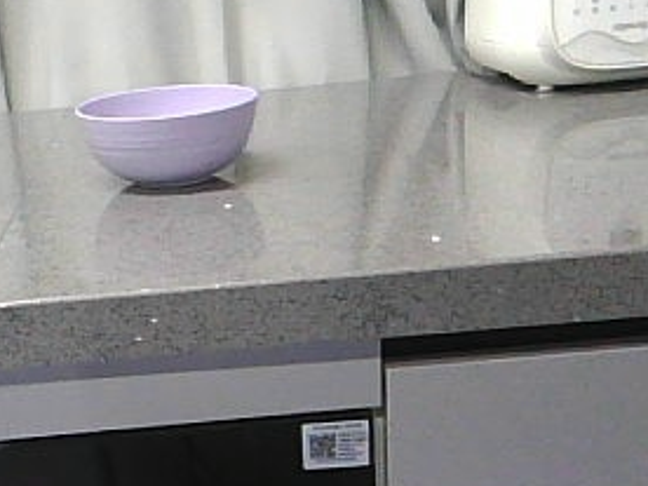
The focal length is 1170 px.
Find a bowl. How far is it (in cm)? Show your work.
Pixel: (170, 132)
Edges: (85, 136), (247, 136)
Apparent size = 247 − 85 = 162 px
Actual size ≈ 11.4 cm
Depth = focal length × actual size / apparent size = 1170 × 11.4 / 162 = 82.3 cm
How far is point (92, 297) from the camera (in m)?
0.634
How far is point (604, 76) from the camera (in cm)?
102.2
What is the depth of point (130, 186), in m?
0.862
